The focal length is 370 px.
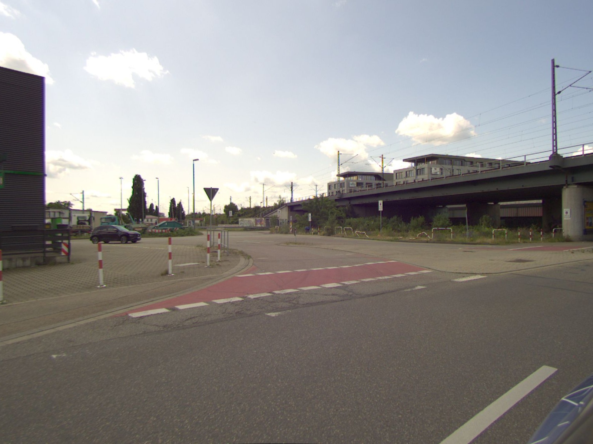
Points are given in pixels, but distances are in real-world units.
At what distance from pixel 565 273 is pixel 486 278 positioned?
2.80 metres

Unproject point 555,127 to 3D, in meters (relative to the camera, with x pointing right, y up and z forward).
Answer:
(21.95, 7.73, 32.34)

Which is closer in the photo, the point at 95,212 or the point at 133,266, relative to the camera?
the point at 133,266

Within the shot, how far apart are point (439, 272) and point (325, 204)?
4537 cm

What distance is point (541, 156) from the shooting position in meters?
34.4

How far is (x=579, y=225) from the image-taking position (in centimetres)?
3291

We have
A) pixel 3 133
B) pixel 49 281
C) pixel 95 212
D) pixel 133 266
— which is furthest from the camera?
pixel 95 212

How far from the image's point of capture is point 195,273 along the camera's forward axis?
33.6ft

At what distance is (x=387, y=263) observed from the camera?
44.5ft

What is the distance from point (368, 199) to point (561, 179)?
34185mm

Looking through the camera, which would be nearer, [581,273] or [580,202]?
[581,273]

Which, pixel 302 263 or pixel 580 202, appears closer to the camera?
pixel 302 263

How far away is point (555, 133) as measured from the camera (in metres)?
32.3

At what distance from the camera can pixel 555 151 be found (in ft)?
106

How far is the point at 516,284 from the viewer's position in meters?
8.96

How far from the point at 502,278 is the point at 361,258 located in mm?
6502

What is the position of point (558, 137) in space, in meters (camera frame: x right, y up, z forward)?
(22.28, 6.96, 32.45)

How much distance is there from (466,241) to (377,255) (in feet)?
49.2

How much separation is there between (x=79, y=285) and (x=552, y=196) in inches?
2490

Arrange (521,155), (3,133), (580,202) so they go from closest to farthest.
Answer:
(3,133)
(580,202)
(521,155)

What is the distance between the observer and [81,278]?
9.91m

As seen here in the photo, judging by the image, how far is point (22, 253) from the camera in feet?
39.2

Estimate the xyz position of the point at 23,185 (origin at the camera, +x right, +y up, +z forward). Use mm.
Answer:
(-11015, 1425, 14269)
